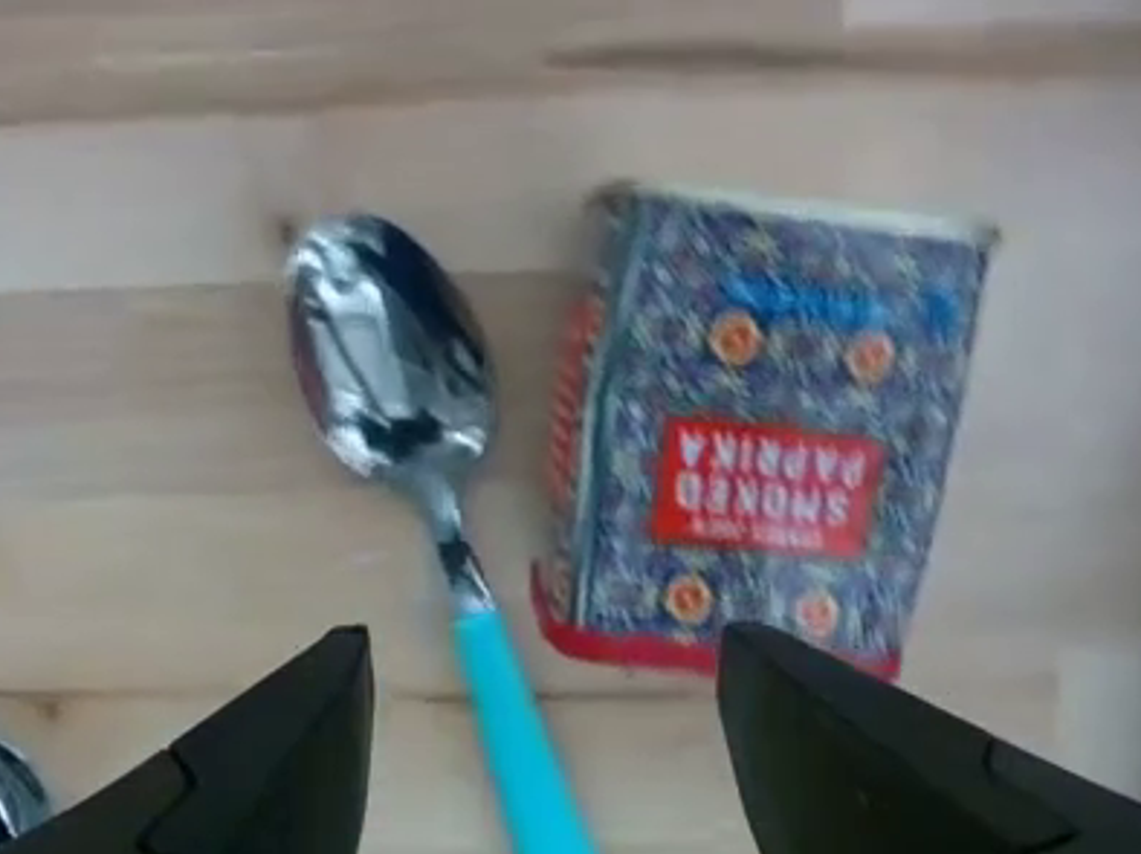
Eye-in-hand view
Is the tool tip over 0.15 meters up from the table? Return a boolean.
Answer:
false
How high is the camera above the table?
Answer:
It's 0.197 meters up.
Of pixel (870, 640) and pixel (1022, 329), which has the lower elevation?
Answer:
It's pixel (1022, 329).
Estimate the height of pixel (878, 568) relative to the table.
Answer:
It's 0.043 meters up.
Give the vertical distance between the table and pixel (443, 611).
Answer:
It's 0.000 meters up.
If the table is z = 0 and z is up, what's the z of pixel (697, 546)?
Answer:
Its height is 0.044 meters.
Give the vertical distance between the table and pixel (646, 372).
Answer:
It's 0.043 meters up.
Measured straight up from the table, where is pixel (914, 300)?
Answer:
It's 0.040 meters up.
